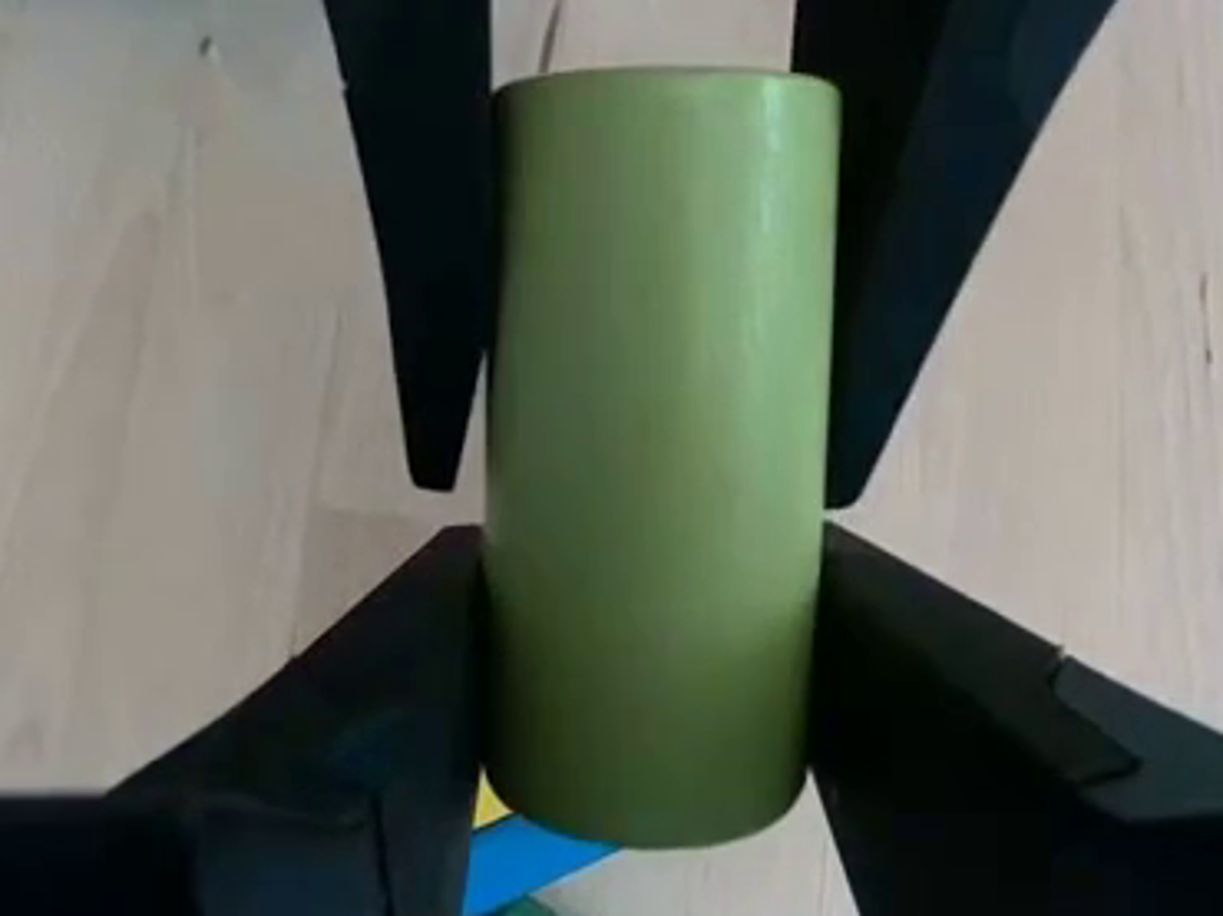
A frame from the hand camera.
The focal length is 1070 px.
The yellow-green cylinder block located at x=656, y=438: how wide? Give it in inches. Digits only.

1.1

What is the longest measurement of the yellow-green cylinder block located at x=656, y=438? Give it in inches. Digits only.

2.4

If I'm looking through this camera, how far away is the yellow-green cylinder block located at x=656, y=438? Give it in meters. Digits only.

0.082

